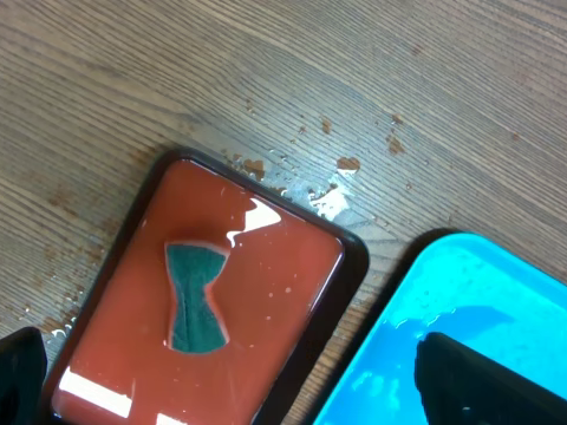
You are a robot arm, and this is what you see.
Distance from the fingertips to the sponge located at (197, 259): 21 cm.
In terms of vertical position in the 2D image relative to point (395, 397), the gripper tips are further up.
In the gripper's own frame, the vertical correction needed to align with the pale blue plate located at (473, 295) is 15 cm down.
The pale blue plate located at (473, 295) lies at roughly 35 cm from the camera.
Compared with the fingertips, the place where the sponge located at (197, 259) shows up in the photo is higher.
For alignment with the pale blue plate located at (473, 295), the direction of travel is right.
